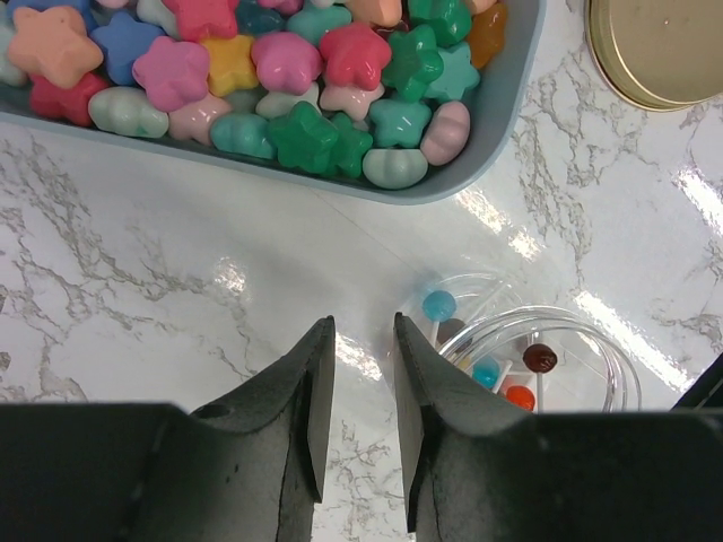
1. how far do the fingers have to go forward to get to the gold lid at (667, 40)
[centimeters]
10.7 cm
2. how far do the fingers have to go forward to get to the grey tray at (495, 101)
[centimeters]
6.6 cm
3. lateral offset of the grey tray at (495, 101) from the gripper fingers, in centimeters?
right: 4.7 cm
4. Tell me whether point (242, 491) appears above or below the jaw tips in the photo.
below
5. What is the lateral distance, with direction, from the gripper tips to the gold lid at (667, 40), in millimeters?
right: 125 mm
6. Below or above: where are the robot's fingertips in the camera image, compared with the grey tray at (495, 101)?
below
